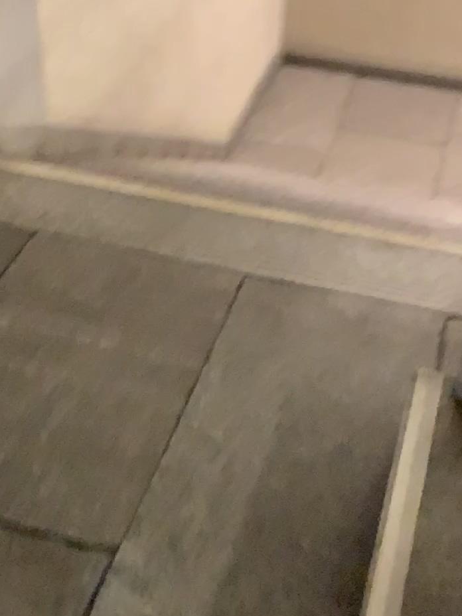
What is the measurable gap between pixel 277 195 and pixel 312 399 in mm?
847

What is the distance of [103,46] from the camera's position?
4002 mm

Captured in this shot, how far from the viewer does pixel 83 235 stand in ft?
8.75

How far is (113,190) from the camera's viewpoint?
9.24 ft

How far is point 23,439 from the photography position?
2111 millimetres

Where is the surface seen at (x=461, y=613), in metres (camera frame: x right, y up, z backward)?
(0.35, -0.47, -1.65)

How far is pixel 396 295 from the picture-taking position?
2.49m

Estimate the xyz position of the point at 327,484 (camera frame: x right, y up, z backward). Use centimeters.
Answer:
(19, -34, -205)

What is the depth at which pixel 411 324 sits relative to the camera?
2448 millimetres

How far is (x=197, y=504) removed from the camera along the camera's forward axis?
2.00m

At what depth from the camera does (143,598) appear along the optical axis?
1829 millimetres

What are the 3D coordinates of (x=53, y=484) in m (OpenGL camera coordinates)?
(-0.34, -0.34, -2.02)

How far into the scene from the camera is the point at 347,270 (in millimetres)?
2549
